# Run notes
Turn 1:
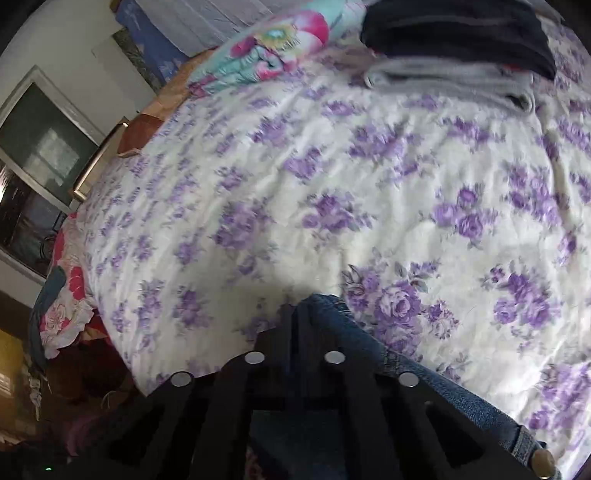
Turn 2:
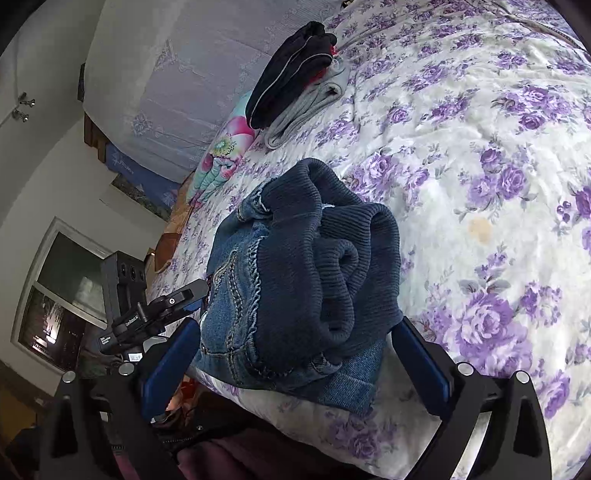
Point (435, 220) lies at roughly 5.0in from the camera.
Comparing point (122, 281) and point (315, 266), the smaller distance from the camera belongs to point (315, 266).
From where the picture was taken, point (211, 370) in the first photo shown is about 6.5in away.
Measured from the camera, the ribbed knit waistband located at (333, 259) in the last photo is 3.9in away.
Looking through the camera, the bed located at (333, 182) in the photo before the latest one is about 8.3in away.
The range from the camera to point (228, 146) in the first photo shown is 12.4in.
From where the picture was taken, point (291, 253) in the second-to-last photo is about 7.5in away.
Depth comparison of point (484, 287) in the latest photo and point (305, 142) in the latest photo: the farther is point (305, 142) in the latest photo.
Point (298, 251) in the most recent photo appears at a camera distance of 4.2in.
